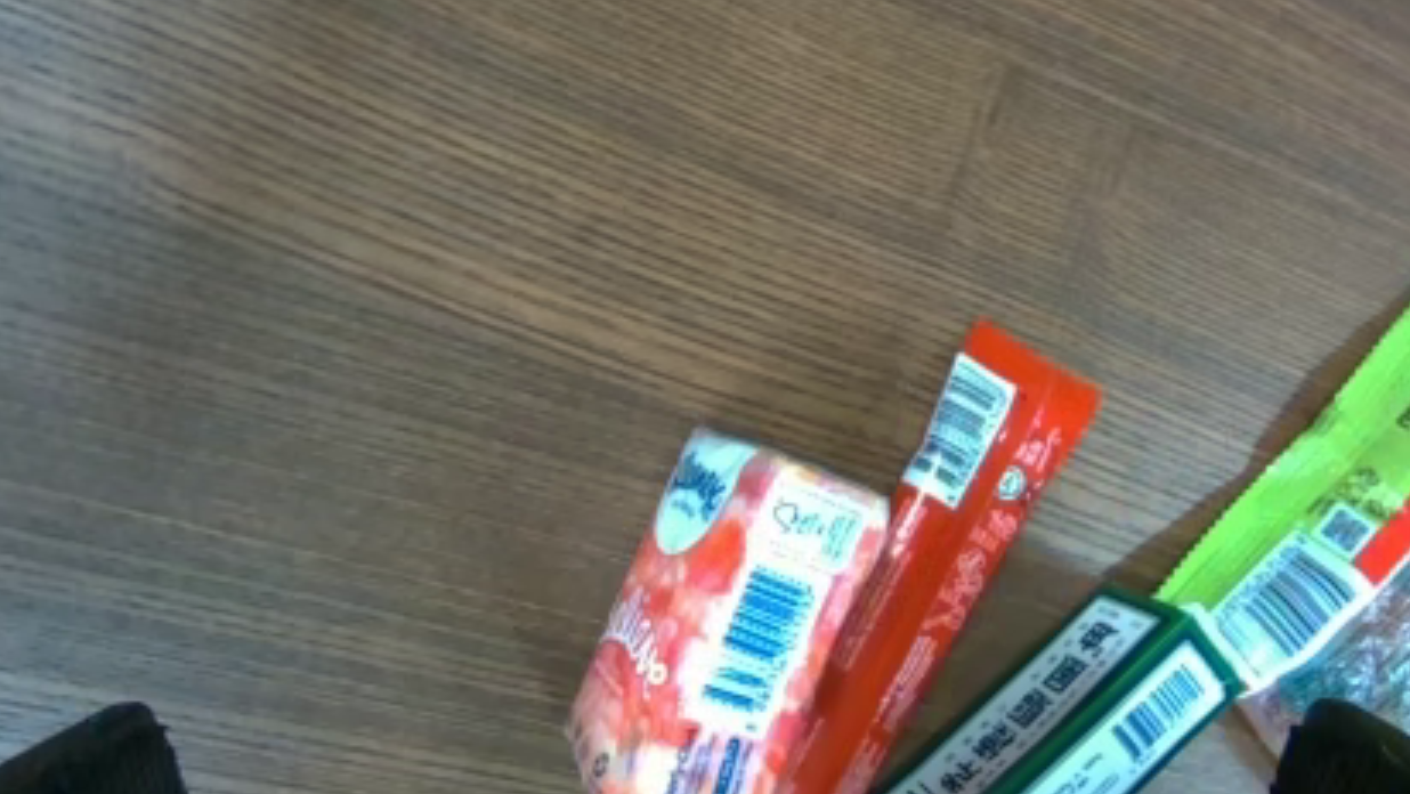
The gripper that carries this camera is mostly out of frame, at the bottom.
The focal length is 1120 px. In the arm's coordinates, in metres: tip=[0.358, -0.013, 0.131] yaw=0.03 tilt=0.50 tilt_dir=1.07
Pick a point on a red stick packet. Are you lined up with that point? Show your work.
Red stick packet: at (1018, 405)
Going straight down, the gripper lands at: (548, 510)
Offset right in the image ≈ 0.105 m
Offset up in the image ≈ 0.022 m
Image right, in the arm's axes = (cos(yaw), sin(yaw)) = (cos(0.03), sin(0.03)) = (1.000, 0.030)
Image up, in the arm's axes = (-sin(yaw), cos(yaw)) = (-0.030, 1.000)
Move = offset right × image right + offset up × image up = 0.105 × (1.000, 0.030) + 0.022 × (-0.030, 1.000) = (0.104, 0.025) m
Goal = tip + move = (0.358, -0.013) + (0.104, 0.025) = (0.462, 0.012) m
Length of the move = √(0.104² + 0.025²) = 0.107 m
Lined up (within 0.02 m)? 0.107 ≥ 0.02, so no
